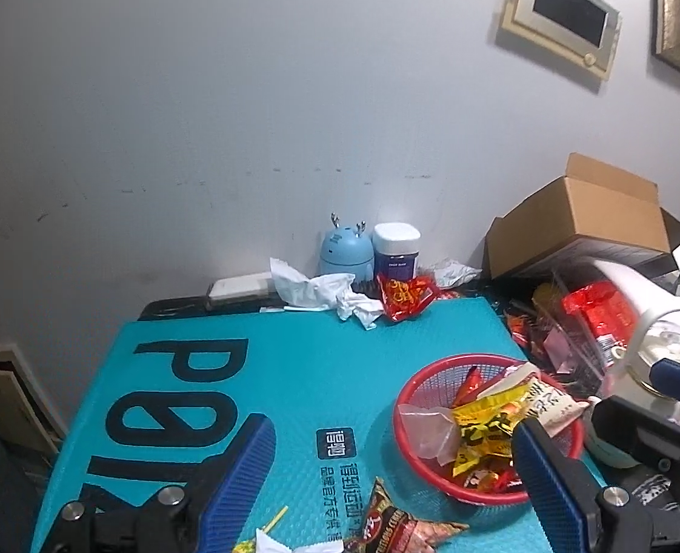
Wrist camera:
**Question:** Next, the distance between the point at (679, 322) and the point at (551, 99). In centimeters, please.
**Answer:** 44.2 centimeters

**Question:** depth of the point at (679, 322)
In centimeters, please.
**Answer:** 25.1 centimeters

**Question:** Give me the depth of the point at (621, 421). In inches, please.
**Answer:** 3.9 inches

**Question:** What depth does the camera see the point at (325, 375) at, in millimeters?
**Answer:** 432 millimeters

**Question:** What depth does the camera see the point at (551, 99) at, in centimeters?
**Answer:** 51.6 centimeters

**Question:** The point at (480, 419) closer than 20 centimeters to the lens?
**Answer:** no

